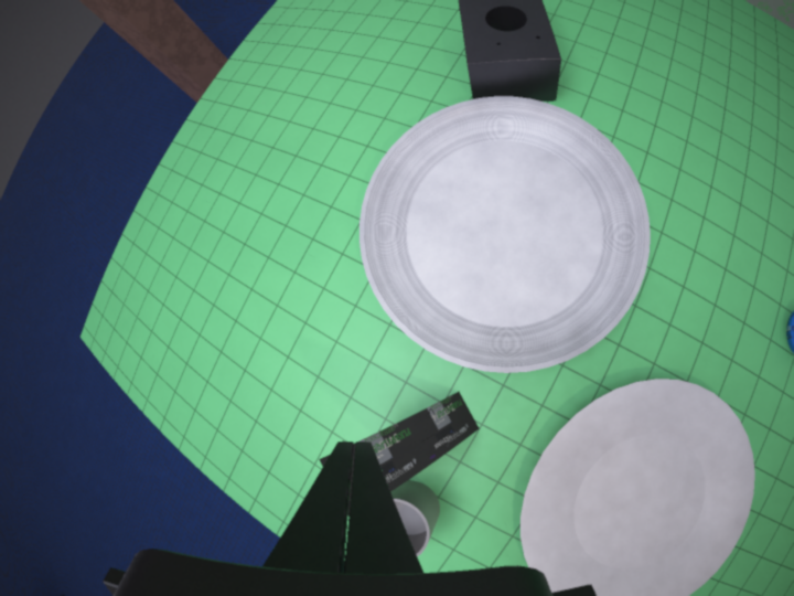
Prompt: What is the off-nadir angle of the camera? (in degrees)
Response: 18°

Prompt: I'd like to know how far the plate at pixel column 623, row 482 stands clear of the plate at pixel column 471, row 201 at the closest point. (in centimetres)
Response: 4.3 centimetres

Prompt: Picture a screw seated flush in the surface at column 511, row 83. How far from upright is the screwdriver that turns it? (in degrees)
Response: 90°

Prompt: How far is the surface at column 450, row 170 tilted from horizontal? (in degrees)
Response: 0°

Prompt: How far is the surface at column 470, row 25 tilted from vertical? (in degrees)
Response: 90°

